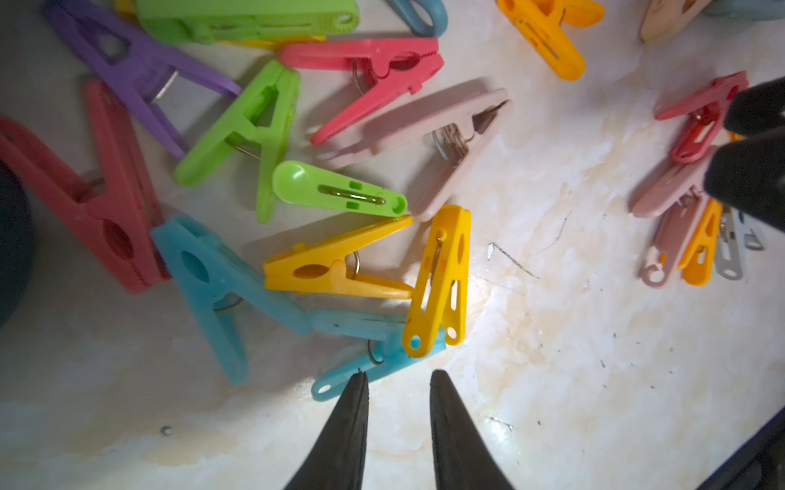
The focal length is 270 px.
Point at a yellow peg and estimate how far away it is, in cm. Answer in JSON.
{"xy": [441, 280], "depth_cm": 10.3}
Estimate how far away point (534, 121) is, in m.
0.127
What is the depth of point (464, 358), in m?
0.132
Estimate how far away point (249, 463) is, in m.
0.108
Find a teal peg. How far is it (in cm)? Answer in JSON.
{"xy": [374, 368], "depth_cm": 11.3}
